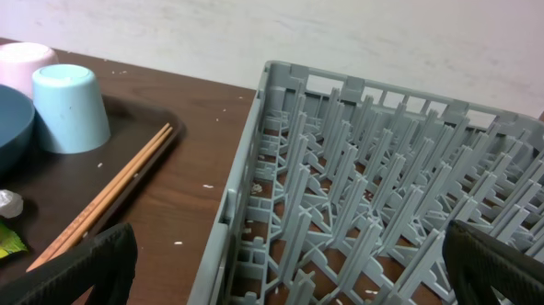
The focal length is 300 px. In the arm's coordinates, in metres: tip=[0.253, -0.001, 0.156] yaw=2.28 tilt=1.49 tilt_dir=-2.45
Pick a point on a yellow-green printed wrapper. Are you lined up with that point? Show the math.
Yellow-green printed wrapper: pixel (17, 245)
Going straight down, the gripper lands: below the picture
Gap right in the picture ~ -0.194 m
Gap up in the picture ~ 0.097 m
Picture right, in the arm's axes = (cos(yaw), sin(yaw)) = (cos(2.28), sin(2.28)) = (-0.651, 0.759)
Picture up, in the arm's axes = (-sin(yaw), cos(yaw)) = (-0.759, -0.651)
Move = gap right * picture right + gap up * picture up = -0.194 * (-0.651, 0.759) + 0.097 * (-0.759, -0.651) = (0.053, -0.210) m
New position = tip + move = (0.253, -0.001) + (0.053, -0.210) = (0.306, -0.211) m
Distance to move = sqrt(0.053**2 + (-0.210)**2) = 0.217 m
Lined up (within 0.02 m)? 0.217 >= 0.02, so no
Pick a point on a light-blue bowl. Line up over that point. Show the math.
Light-blue bowl: pixel (17, 108)
Going straight down, the gripper lands: below the picture
Gap right in the picture ~ -0.289 m
Gap up in the picture ~ 0.233 m
Picture right, in the arm's axes = (cos(yaw), sin(yaw)) = (cos(2.28), sin(2.28)) = (-0.651, 0.759)
Picture up, in the arm's axes = (-sin(yaw), cos(yaw)) = (-0.759, -0.651)
Move = gap right * picture right + gap up * picture up = -0.289 * (-0.651, 0.759) + 0.233 * (-0.759, -0.651) = (0.011, -0.371) m
New position = tip + move = (0.253, -0.001) + (0.011, -0.371) = (0.264, -0.372) m
Distance to move = sqrt(0.011**2 + (-0.371)**2) = 0.371 m
Lined up before the move (within 0.02 m)? 0.371 >= 0.02, so no
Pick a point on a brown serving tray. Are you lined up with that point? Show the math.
Brown serving tray: pixel (58, 181)
Going straight down, the gripper lands: below the picture
Gap right in the picture ~ -0.216 m
Gap up in the picture ~ 0.178 m
Picture right, in the arm's axes = (cos(yaw), sin(yaw)) = (cos(2.28), sin(2.28)) = (-0.651, 0.759)
Picture up, in the arm's axes = (-sin(yaw), cos(yaw)) = (-0.759, -0.651)
Move = gap right * picture right + gap up * picture up = -0.216 * (-0.651, 0.759) + 0.178 * (-0.759, -0.651) = (0.006, -0.280) m
New position = tip + move = (0.253, -0.001) + (0.006, -0.280) = (0.259, -0.281) m
Distance to move = sqrt(0.006**2 + (-0.280)**2) = 0.280 m
Lined up (within 0.02 m)? 0.280 >= 0.02, so no
